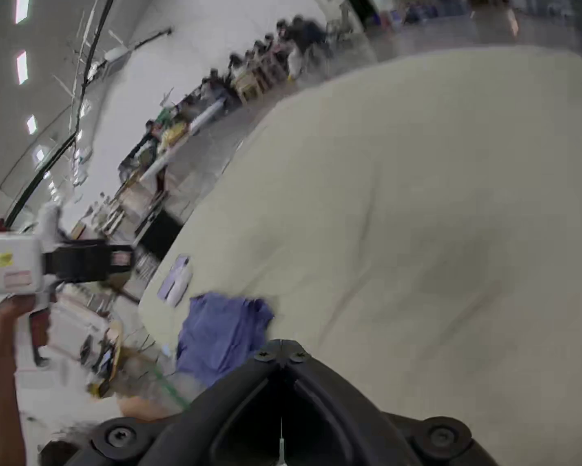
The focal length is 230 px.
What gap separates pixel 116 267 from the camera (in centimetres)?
23.3

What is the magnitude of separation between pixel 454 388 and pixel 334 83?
1.335 metres

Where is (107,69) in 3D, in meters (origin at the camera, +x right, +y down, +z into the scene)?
(-4.421, -4.098, 3.518)

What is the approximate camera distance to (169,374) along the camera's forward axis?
1096mm

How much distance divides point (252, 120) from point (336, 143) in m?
3.393

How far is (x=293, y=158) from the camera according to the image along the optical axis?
0.761 metres

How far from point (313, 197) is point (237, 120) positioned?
4432 millimetres

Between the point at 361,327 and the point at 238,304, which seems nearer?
the point at 361,327

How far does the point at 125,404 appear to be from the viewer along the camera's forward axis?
0.487m

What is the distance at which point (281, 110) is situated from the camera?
1.235 m

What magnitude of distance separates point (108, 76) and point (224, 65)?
13.033 ft

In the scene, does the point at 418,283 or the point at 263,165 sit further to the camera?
the point at 263,165

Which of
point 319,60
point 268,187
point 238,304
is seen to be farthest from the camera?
point 319,60

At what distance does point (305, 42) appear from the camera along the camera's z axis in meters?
3.403

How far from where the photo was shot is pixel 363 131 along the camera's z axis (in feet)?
2.094

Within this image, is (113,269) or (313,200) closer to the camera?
(113,269)

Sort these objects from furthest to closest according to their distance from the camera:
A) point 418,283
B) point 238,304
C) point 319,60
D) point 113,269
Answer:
1. point 319,60
2. point 238,304
3. point 418,283
4. point 113,269

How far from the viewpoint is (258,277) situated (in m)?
0.512

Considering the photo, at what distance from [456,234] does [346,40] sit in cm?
604.8

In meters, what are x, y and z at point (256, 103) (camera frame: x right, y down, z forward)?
(-0.715, -2.829, 4.510)

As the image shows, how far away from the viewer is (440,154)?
1.418 ft

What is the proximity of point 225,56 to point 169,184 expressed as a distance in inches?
209.66

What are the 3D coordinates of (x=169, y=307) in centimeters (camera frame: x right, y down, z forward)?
(-37.9, 23.3, 63.8)
